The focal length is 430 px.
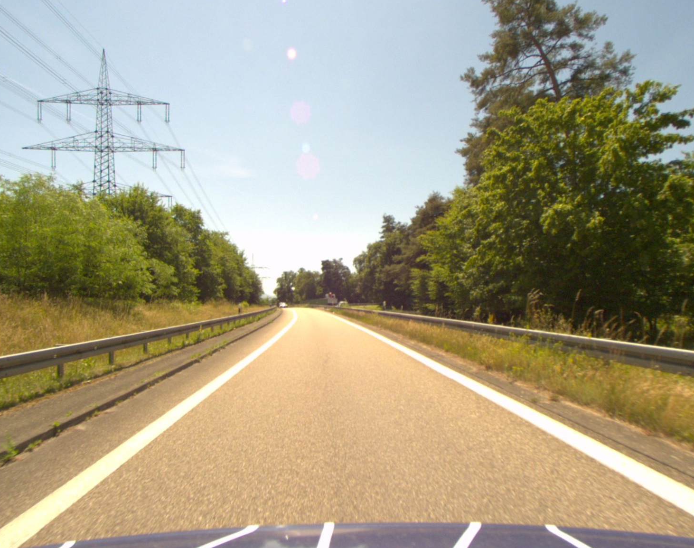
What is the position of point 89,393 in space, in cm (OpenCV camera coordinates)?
(-461, 213, 739)

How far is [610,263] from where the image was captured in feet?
40.0

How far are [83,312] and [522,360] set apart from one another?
48.8 feet

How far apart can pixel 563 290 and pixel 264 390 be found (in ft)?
27.9

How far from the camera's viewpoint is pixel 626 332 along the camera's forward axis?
11.9 m

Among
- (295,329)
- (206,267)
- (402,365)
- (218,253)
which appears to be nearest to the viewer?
(402,365)

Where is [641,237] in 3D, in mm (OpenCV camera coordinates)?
(6957, -816, 10662)

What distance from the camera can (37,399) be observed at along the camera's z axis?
650 cm

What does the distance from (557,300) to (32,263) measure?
18.8 meters

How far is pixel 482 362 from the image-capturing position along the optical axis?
893 centimetres

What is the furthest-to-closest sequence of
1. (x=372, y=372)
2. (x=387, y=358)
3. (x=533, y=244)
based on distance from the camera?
(x=533, y=244), (x=387, y=358), (x=372, y=372)

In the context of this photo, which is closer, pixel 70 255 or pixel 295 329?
pixel 70 255

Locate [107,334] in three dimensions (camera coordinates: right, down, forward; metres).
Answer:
(-7.38, 1.88, 12.83)

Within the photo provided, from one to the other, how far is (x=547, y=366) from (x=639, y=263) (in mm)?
5622

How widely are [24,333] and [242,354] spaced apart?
6.07m

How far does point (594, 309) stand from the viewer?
1230cm

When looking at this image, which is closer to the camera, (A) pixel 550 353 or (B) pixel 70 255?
(A) pixel 550 353

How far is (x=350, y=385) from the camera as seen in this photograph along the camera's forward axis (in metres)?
8.32

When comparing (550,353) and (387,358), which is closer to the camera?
(550,353)

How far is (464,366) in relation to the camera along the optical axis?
985 centimetres

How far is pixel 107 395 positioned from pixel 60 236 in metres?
11.8

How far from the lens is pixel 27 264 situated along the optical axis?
52.7 feet

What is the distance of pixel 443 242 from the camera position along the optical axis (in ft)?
69.0
